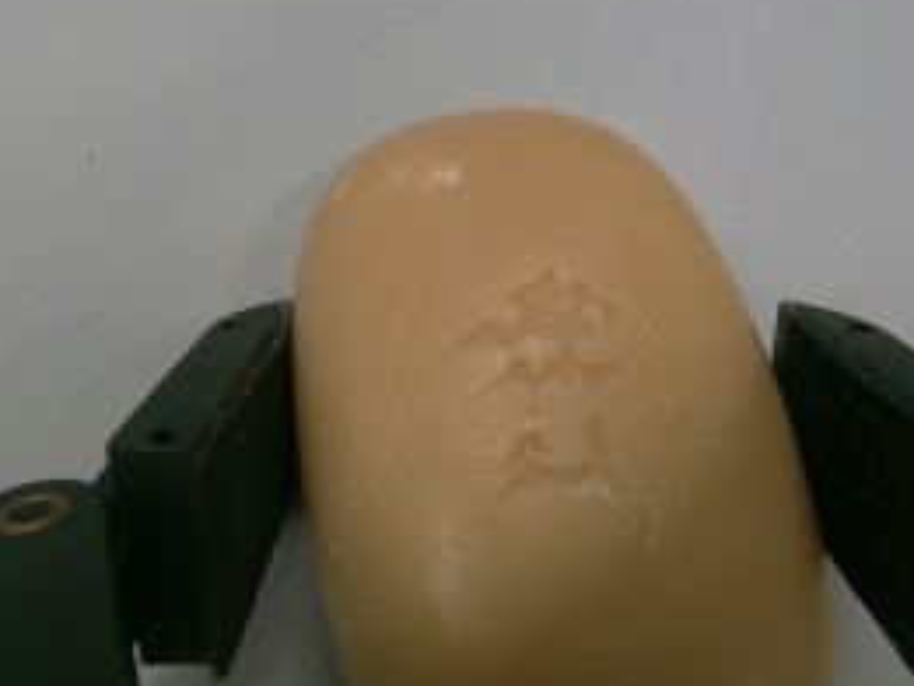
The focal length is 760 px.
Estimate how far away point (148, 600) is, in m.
0.066
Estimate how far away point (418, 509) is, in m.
0.070
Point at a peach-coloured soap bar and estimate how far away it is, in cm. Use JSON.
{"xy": [562, 502], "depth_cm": 7.0}
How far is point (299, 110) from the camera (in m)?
0.125
